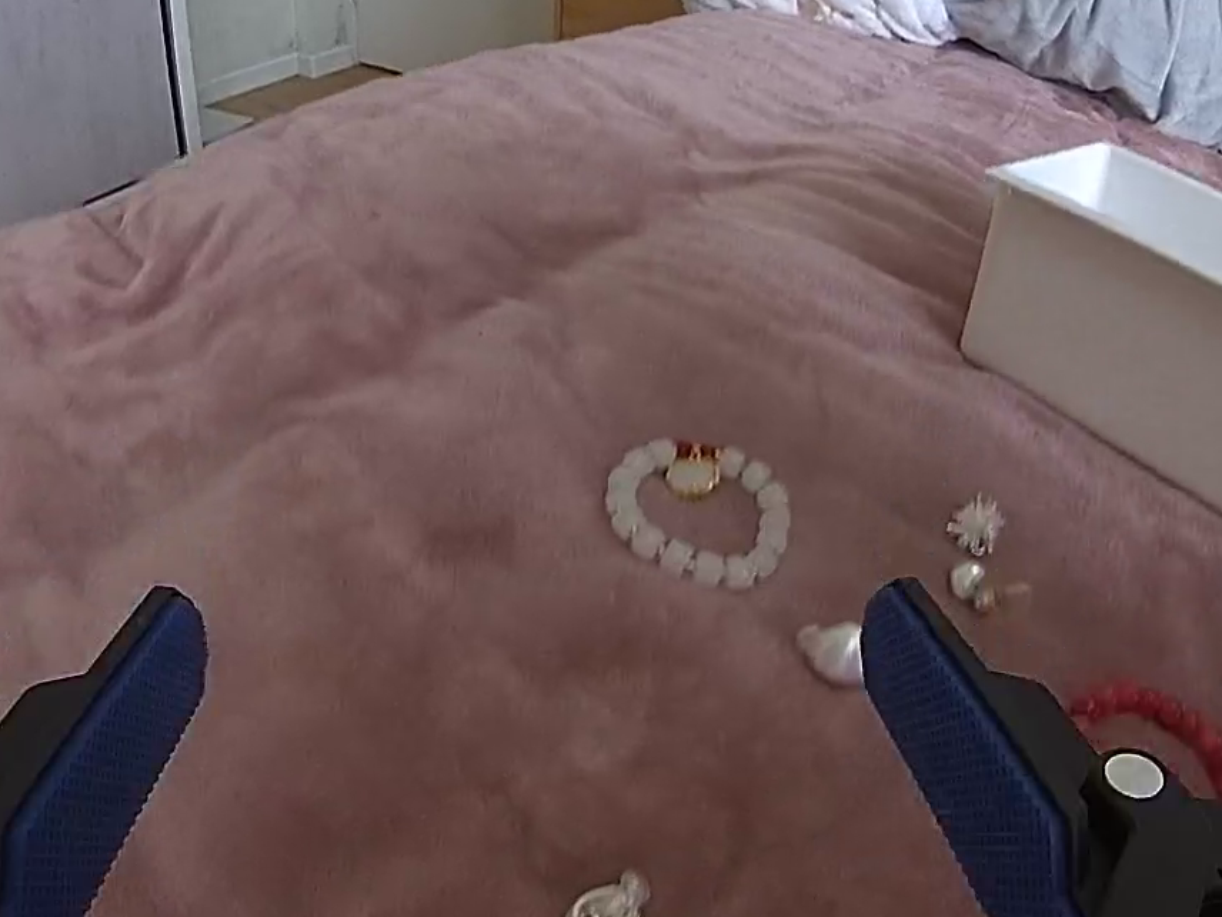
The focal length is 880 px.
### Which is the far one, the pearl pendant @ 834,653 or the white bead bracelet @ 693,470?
The white bead bracelet

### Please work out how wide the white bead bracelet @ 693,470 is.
64 millimeters

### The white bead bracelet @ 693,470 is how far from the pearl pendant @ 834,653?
86 millimeters

